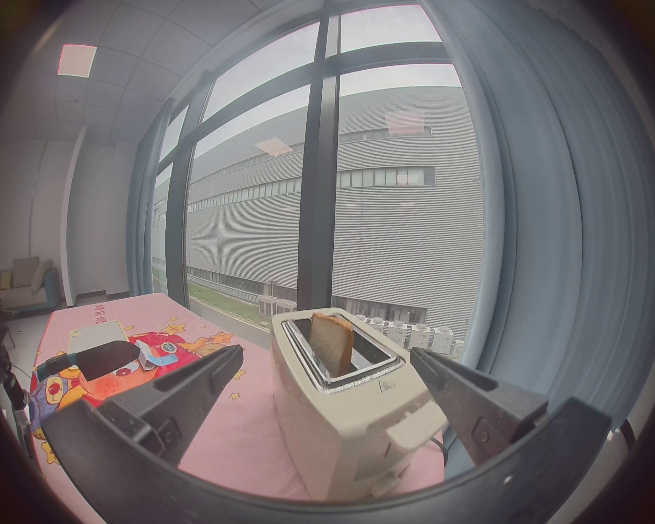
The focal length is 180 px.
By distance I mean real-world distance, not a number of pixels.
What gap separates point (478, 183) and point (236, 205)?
3.948 ft

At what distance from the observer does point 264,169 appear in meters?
0.879

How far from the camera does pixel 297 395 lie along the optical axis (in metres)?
0.133

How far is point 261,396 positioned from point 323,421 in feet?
0.808

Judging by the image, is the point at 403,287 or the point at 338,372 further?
the point at 403,287

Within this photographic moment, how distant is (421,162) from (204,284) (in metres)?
1.540

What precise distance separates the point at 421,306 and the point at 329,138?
75.3 centimetres

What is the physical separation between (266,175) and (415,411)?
1042 millimetres

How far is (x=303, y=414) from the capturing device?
0.123 m

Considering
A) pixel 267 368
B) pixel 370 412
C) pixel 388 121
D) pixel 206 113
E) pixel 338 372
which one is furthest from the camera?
pixel 206 113

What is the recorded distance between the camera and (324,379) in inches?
5.32

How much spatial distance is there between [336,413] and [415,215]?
631mm

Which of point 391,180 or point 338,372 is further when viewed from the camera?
point 391,180

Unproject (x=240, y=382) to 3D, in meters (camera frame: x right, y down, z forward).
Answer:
(-0.173, 0.239, 0.292)

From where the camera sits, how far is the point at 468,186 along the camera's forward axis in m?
0.495

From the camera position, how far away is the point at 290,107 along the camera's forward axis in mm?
789

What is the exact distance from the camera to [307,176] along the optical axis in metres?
0.634

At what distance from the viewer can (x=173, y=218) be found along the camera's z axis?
1248 millimetres

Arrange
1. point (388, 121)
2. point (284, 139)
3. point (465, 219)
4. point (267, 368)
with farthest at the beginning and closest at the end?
point (284, 139)
point (388, 121)
point (465, 219)
point (267, 368)

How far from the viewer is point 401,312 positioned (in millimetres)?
622

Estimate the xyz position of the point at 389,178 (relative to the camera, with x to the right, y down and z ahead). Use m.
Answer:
(0.232, -0.313, 0.609)

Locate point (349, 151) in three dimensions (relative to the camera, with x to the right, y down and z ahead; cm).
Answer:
(9.3, -45.6, 66.4)

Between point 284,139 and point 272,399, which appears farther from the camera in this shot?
point 284,139
